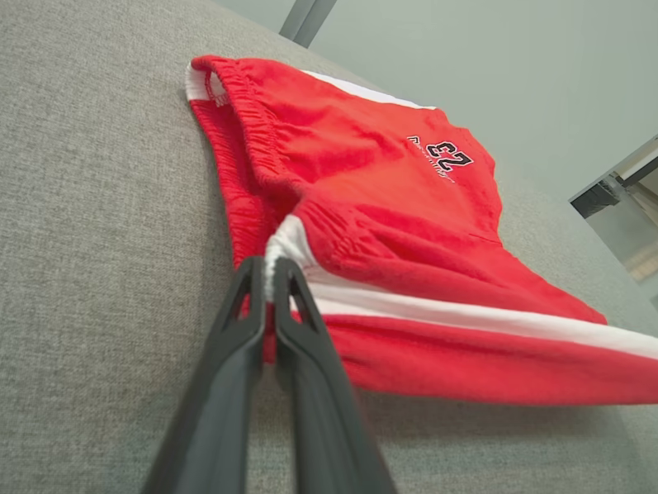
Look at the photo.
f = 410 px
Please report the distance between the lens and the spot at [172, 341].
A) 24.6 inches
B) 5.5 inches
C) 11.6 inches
B)
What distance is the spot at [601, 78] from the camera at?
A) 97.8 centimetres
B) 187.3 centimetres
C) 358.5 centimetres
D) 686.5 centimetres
A)
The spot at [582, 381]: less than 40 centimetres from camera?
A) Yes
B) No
A)
